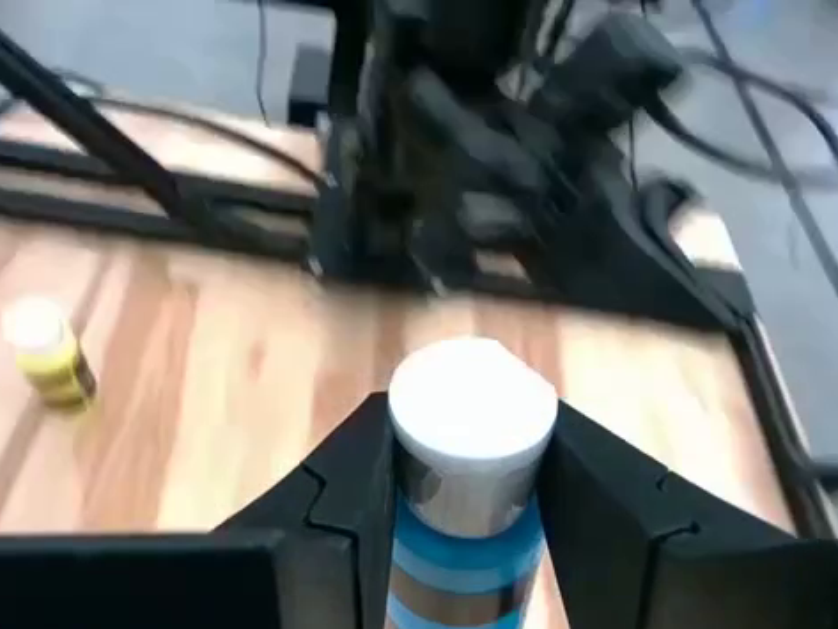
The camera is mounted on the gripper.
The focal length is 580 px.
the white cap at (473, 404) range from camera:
9.5 centimetres.
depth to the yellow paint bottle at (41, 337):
31.3 centimetres.
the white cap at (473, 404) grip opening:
2.4 centimetres.
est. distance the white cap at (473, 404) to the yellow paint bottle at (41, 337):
30.5 centimetres.
